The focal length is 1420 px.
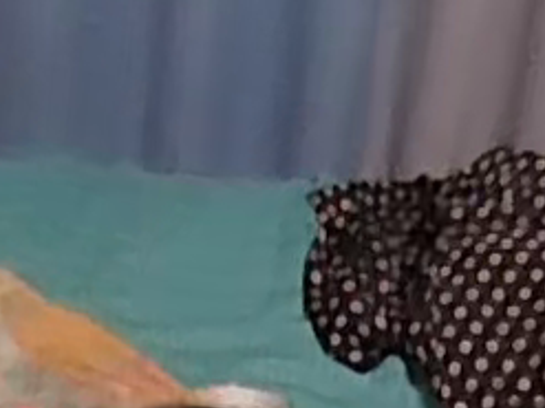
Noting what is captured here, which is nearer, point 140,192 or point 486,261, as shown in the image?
point 486,261

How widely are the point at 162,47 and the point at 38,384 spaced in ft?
3.127

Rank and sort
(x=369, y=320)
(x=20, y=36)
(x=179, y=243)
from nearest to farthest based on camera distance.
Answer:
(x=369, y=320)
(x=179, y=243)
(x=20, y=36)

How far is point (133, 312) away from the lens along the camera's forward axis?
1402 millimetres

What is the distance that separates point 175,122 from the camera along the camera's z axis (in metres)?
2.212

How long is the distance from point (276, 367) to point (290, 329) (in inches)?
1.89

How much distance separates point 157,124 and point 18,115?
0.724ft

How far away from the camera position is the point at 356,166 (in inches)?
85.93

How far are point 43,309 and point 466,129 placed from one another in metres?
0.966

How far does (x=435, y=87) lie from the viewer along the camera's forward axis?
6.930 ft

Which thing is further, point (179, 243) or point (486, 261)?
point (179, 243)

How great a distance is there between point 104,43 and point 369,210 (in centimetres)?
78.4

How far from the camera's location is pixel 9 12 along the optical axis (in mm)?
2159

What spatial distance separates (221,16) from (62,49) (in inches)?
9.97

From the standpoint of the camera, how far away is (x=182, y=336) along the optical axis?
1.377m

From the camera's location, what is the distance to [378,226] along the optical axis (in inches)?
57.65

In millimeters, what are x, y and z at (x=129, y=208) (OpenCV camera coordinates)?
(-156, 5, 1553)

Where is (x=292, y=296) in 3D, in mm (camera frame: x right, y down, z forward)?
(20, 92, 1410)

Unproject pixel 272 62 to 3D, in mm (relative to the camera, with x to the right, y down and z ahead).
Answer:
(0, -213, 2139)

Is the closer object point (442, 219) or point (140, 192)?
point (442, 219)

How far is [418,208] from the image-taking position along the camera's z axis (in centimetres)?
147.2

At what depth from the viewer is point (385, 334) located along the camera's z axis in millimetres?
1332

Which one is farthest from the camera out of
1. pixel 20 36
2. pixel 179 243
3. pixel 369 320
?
pixel 20 36
